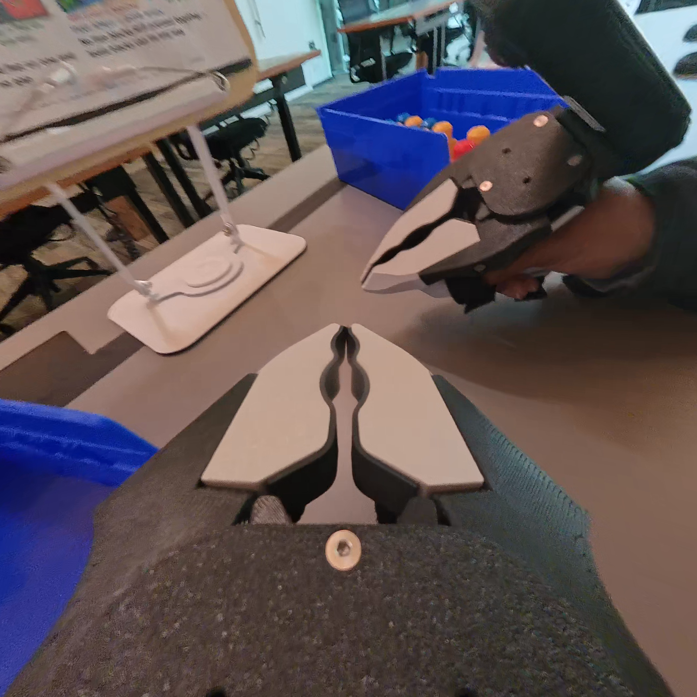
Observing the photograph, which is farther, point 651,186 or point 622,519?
point 651,186

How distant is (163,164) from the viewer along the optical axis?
3.546m

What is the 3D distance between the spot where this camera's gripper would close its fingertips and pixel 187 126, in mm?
292

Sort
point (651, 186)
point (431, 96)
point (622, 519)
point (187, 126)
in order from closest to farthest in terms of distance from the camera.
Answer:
point (622, 519) < point (651, 186) < point (187, 126) < point (431, 96)

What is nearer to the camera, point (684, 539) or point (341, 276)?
point (684, 539)

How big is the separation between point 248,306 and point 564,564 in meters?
0.324

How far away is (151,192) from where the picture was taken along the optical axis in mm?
3004

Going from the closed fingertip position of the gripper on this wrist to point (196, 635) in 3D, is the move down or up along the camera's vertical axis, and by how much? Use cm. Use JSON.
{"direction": "down", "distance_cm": 4.8}

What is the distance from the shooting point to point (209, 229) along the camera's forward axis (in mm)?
475

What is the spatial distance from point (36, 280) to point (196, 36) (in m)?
2.132

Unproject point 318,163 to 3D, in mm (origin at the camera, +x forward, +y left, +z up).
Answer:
(587, 61, 370)

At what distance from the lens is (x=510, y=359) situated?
22.5 centimetres

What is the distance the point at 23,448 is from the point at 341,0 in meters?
4.066

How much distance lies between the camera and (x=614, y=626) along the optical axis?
0.045 metres

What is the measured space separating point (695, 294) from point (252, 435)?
0.998 ft

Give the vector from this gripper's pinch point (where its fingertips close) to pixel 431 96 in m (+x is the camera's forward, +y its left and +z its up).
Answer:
(0.349, -0.140, 0.416)

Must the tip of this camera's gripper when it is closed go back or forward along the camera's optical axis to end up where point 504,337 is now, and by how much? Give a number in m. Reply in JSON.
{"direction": "forward", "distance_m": 0.095}

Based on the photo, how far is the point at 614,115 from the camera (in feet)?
0.412

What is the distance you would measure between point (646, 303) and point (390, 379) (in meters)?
0.272

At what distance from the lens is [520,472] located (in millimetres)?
66

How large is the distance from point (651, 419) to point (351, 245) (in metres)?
0.315

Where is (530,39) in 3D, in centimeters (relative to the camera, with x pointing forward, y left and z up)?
(10.4, -6.5, 11.0)

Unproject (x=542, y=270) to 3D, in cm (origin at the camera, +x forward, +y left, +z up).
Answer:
(21.0, -13.9, 5.6)

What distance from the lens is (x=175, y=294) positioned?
1.181 ft

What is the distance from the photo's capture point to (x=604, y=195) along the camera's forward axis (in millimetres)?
177

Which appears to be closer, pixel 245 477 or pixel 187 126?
pixel 245 477

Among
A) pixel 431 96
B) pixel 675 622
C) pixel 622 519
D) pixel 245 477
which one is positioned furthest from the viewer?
pixel 431 96
